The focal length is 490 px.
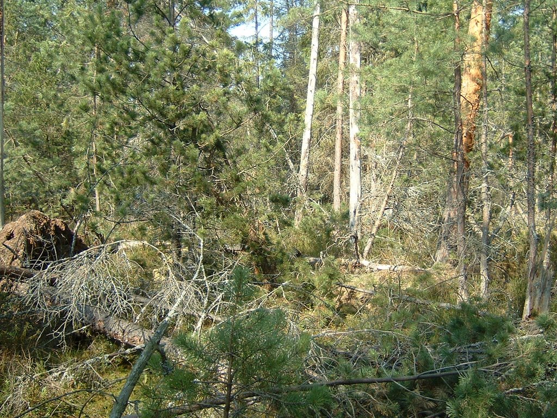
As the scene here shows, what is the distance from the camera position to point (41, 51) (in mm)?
10969

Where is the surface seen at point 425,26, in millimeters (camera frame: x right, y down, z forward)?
(2183, -2699, 7223)

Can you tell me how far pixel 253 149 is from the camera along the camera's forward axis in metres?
6.93

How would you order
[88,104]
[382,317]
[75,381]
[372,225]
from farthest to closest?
1. [372,225]
2. [88,104]
3. [382,317]
4. [75,381]

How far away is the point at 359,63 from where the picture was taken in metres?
11.0

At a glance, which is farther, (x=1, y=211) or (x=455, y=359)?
(x=1, y=211)

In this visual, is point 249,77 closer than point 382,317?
No

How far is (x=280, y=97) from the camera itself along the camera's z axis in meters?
7.34

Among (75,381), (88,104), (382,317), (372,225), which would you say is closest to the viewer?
(75,381)

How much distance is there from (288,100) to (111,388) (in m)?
11.7

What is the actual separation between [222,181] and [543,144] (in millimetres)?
4654

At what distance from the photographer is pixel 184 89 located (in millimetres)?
6613

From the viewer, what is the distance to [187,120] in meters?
6.52

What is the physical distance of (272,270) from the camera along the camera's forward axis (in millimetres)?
7293

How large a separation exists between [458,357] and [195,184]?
401 centimetres

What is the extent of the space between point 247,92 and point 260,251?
2.25 m

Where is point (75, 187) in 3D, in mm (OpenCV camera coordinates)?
(-3807, -403, 9125)

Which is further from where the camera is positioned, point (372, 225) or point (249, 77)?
point (372, 225)

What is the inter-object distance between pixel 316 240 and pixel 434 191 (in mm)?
3900

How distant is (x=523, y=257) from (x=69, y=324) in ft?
21.9

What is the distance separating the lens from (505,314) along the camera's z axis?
213 inches

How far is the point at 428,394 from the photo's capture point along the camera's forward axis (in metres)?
3.72

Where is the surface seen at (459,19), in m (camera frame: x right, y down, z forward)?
(2.62, -2.73, 7.04)
